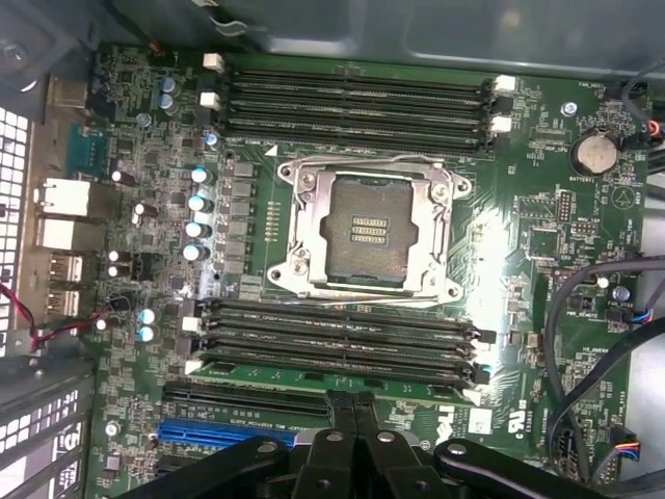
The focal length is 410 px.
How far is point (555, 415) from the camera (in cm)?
20.7
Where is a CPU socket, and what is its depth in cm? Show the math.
Location: (370, 224)
Edges: (290, 221), (447, 234)
Size in the image = sqrt((447 - 290)**2 + (234 - 221)**2) = 158 px
Real size ~ 8.3 cm
Distance = focal length * real size / size in the image = 410 * 8.3 / 158 = 21.5 cm
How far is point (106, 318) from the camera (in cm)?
21.7
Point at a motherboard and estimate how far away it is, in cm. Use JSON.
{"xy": [330, 224], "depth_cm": 21.6}
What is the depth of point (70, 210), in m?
0.196
